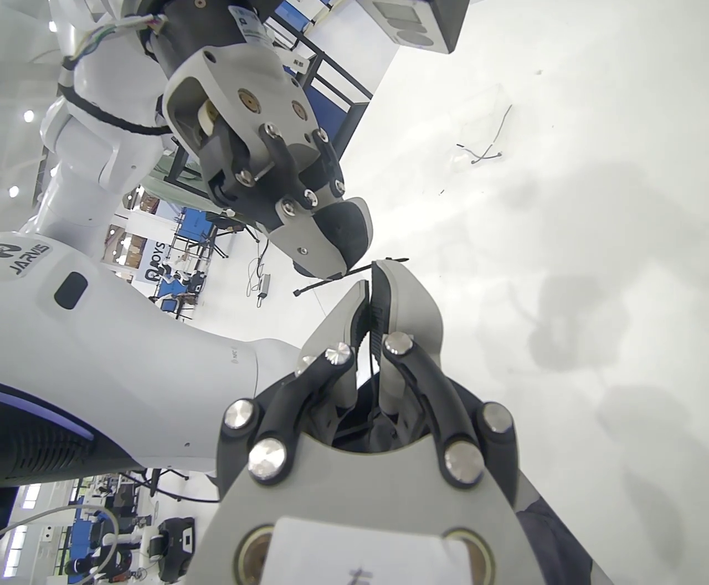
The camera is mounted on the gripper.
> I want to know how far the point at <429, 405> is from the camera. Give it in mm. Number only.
71
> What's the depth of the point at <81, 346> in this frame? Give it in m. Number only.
0.26
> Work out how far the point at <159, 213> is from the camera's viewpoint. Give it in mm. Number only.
4132
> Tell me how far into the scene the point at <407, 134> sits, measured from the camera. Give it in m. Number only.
0.55
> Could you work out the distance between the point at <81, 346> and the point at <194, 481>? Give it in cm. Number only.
337
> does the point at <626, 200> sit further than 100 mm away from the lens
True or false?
True
